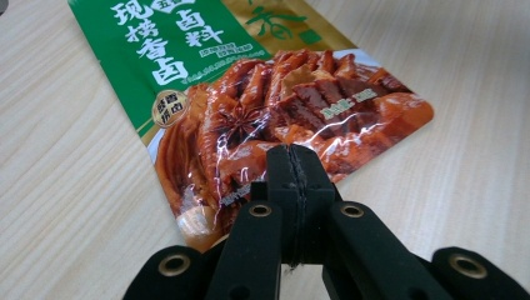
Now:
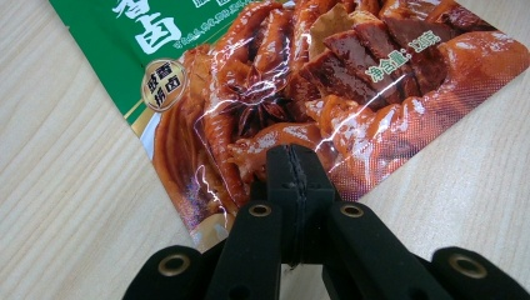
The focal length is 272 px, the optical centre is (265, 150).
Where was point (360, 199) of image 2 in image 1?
hidden
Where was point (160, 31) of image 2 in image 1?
[172, 70]
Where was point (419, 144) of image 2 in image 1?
[356, 165]
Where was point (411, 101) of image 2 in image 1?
[352, 135]
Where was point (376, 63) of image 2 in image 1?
[329, 106]
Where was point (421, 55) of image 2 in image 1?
[361, 104]
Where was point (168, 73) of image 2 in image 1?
[174, 100]
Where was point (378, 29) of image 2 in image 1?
[332, 84]
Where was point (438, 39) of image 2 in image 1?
[374, 94]
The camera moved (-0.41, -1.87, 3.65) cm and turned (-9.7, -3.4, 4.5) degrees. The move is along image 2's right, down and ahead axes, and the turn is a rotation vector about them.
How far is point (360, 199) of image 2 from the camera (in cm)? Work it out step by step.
Match in image 1: hidden, so can't triangulate
Depth ≈ 10.9 cm
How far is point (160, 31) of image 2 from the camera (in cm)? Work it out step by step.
Match in image 1: (172, 70)
Lens distortion: small
Without the rotation = (172, 70) rotated by (9.7, 3.4, -4.5) degrees = (176, 27)
Disparity in x = 176 − 160 = 16 px
Pixels from centre = 176 − 265 = -89 px
Depth = (focal length × move right − pixels from centre × move ahead) / disparity = (272 × (-0.41) − (-89) × 3.65) / 16 = (-111.52 − (-324.85)) / 16 = 213.33 / 16 = 13.3 cm
